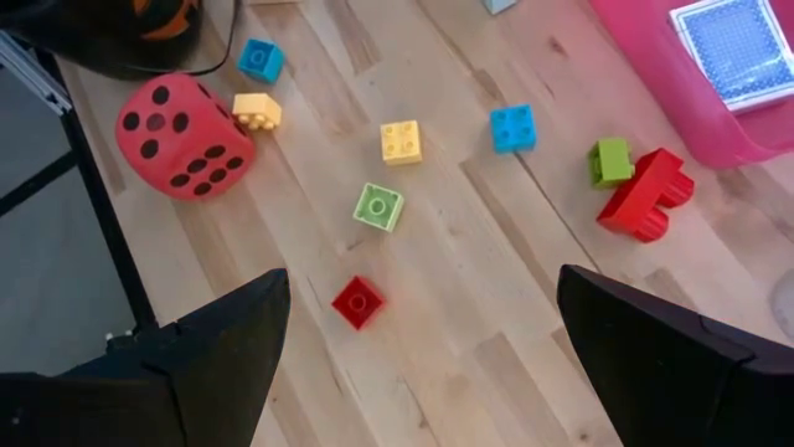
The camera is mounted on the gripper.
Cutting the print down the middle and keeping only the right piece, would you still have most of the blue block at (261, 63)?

No

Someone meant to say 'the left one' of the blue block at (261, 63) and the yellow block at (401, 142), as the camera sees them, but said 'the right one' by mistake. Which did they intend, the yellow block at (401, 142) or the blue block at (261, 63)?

The blue block

